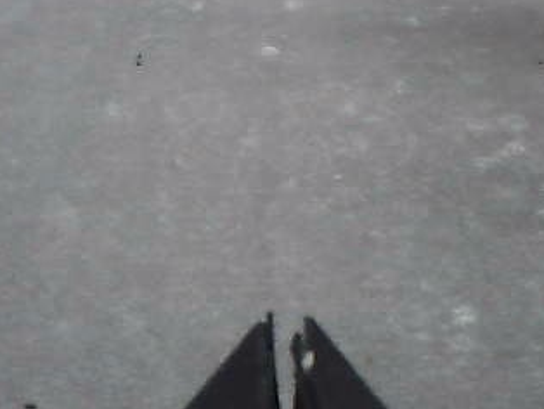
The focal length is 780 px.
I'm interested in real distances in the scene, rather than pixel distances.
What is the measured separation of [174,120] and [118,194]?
0.222 feet

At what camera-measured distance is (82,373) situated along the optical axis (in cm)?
27.1

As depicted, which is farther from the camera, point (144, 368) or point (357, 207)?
point (357, 207)

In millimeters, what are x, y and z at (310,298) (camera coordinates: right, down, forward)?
(15, 36, 300)

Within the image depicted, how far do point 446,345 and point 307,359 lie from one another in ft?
0.58

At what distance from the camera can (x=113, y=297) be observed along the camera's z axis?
301 mm

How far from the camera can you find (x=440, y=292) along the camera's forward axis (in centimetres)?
30.3

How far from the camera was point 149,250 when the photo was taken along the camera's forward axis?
1.059ft

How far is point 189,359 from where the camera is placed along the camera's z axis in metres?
0.28

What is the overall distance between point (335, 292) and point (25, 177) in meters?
0.16

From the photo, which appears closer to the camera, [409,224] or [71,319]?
[71,319]

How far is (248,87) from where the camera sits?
0.43m

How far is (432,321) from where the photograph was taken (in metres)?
0.29

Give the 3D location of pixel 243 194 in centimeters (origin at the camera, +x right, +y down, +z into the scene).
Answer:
(-1.3, -0.4, 35.4)

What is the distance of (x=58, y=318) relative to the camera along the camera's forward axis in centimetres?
29.2

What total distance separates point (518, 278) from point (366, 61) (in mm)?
196

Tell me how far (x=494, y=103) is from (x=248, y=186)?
0.501 ft

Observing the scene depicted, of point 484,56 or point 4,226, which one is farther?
point 484,56

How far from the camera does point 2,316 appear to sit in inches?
11.53

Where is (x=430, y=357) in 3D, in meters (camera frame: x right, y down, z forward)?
(0.055, 0.053, 0.276)

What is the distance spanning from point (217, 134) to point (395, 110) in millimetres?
97

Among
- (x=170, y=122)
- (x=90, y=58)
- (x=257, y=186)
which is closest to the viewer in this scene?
(x=257, y=186)

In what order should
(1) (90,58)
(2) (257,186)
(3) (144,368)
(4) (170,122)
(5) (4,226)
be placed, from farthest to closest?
(1) (90,58), (4) (170,122), (2) (257,186), (5) (4,226), (3) (144,368)
